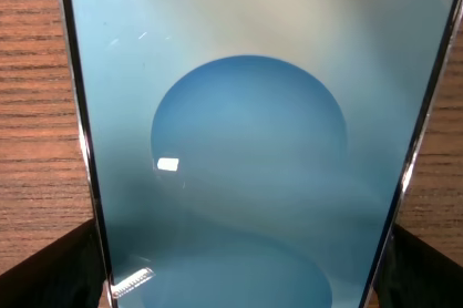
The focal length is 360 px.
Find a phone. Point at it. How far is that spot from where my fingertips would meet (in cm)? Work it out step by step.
Where the fingertips would meet: pixel (241, 237), depth ≈ 9.5 cm
Phone: pixel (263, 21), depth ≈ 6.5 cm
Ahead = object depth - fingertip depth = 6.5 - 9.5 = -3.0 cm
Right of the fingertips ≈ 0.4 cm
Down from the fingertips ≈ -5.0 cm
Straight-line distance = √(ahead² + right² + down²) = √((-3.0)² + 0.4² + (-5.0)²) = 5.8 cm
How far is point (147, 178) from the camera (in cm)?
7.9
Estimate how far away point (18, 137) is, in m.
0.085
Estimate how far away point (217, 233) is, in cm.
8.5
